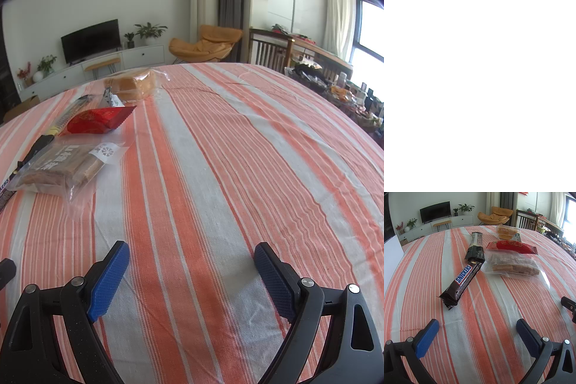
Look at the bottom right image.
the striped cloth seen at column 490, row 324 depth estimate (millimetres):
108
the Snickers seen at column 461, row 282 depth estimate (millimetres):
130
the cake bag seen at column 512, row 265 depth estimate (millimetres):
149
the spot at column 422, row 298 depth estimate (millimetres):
130
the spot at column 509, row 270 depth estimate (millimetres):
150
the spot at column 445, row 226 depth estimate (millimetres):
1945
